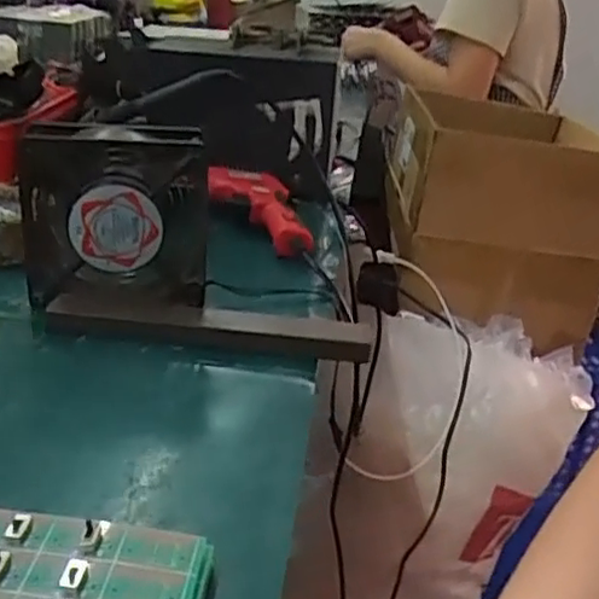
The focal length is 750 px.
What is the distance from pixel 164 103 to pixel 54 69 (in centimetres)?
56.2

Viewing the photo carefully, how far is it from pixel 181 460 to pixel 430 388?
476 mm

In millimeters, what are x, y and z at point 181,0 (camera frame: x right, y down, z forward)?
(-372, -944, 2376)

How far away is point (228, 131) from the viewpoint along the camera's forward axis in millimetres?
713

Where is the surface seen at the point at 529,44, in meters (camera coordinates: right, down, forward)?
(0.412, -0.457, 1.360)

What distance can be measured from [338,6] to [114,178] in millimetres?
1825

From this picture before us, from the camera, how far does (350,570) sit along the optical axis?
0.79 meters

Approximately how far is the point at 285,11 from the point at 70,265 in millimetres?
1607

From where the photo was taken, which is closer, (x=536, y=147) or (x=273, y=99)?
(x=273, y=99)

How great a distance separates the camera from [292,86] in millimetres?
706

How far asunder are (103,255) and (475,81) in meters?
0.99

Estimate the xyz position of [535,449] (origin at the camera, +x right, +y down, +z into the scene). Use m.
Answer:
(0.261, 0.166, 0.835)

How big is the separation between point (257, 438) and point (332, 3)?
6.268 feet

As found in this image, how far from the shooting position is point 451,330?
854mm

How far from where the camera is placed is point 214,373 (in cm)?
46.4

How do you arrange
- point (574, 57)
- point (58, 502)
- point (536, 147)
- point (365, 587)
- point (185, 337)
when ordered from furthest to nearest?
1. point (574, 57)
2. point (536, 147)
3. point (365, 587)
4. point (185, 337)
5. point (58, 502)

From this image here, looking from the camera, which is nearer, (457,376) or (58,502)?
(58,502)

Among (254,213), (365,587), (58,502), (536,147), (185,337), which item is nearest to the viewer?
(58,502)

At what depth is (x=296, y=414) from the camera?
42.6cm

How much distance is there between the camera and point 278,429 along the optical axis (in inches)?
16.20

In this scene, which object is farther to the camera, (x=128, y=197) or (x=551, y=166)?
(x=551, y=166)

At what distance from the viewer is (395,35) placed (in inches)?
60.80

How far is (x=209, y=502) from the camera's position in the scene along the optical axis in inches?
14.05
